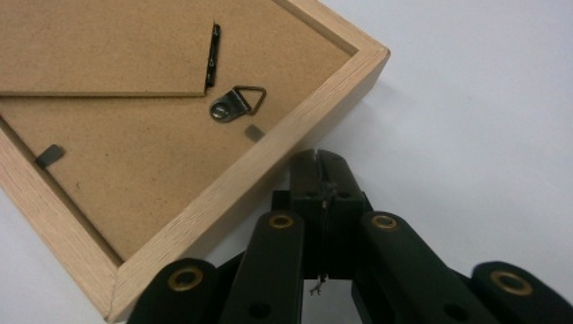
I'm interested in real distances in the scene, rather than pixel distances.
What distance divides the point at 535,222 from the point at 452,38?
126mm

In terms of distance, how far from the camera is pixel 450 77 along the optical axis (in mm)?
185

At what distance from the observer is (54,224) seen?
9.0cm

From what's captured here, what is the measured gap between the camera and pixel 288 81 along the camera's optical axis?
132mm

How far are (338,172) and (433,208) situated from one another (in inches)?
3.52

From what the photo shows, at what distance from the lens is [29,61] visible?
0.121 m

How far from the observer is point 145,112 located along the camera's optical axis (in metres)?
0.118

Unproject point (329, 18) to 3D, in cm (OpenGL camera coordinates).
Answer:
(2.1, 6.9, -14.0)

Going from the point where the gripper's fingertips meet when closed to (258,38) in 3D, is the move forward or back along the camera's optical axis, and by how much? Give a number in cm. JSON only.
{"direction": "forward", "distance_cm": 3.1}

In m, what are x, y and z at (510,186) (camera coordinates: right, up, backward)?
(0.121, -0.014, -0.157)

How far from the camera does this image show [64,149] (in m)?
0.105

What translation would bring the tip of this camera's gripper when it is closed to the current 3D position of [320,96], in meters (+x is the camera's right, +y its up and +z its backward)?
(0.005, 0.032, -0.002)

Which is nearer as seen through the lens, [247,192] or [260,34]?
[247,192]

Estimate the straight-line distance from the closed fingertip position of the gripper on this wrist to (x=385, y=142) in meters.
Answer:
0.073

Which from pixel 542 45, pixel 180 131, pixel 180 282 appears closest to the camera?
pixel 180 282

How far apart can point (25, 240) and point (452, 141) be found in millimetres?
223

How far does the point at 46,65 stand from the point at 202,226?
0.322 feet

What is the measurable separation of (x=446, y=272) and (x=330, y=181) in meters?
0.036

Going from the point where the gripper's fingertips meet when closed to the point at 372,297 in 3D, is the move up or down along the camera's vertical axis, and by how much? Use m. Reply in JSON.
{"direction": "down", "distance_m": 0.025}

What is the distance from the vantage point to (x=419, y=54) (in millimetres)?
191

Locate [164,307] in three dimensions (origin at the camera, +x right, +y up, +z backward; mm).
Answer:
(-21, -25, -51)

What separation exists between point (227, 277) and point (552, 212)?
17.8 centimetres

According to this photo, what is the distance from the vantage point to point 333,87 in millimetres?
117

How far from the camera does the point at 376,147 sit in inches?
6.46

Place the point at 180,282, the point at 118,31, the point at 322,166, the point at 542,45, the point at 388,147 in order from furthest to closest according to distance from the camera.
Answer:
the point at 542,45, the point at 388,147, the point at 118,31, the point at 322,166, the point at 180,282

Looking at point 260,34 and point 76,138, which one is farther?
point 260,34
